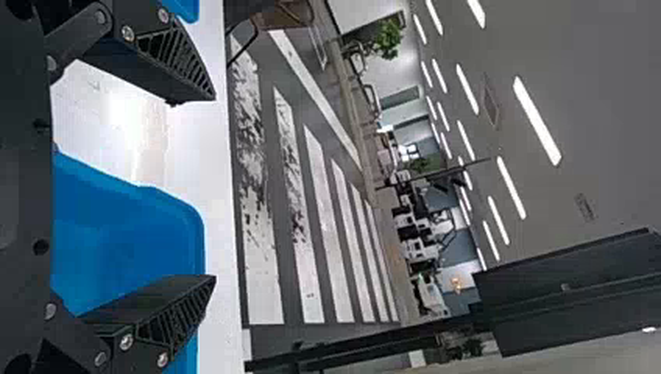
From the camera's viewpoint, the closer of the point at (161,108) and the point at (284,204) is the point at (161,108).
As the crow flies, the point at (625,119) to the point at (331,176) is 302 centimetres.
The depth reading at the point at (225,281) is 50 centimetres.
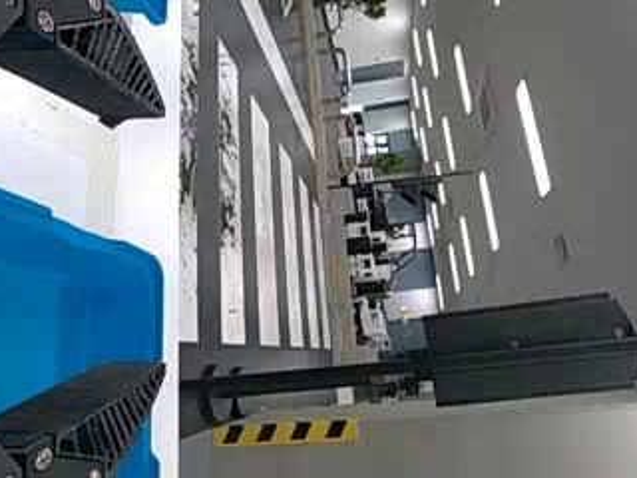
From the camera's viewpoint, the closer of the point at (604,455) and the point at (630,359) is the point at (630,359).
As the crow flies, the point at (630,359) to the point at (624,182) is 201 centimetres.
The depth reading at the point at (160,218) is 63 centimetres.
